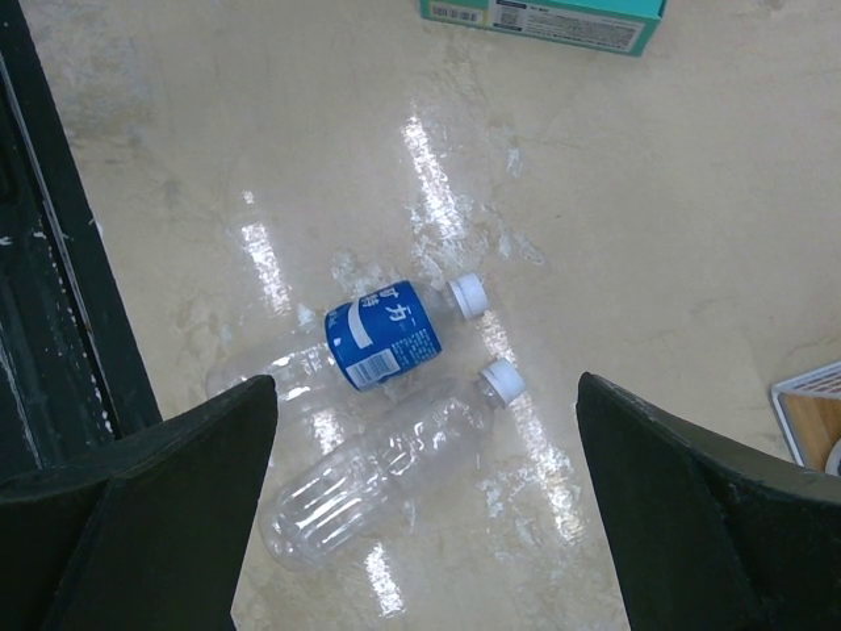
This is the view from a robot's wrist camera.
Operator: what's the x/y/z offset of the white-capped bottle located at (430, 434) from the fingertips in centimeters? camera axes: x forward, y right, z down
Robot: (22.2, 0.1, 6.2)
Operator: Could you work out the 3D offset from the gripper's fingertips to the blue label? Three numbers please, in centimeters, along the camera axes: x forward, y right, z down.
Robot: (20.4, -3.2, -1.0)
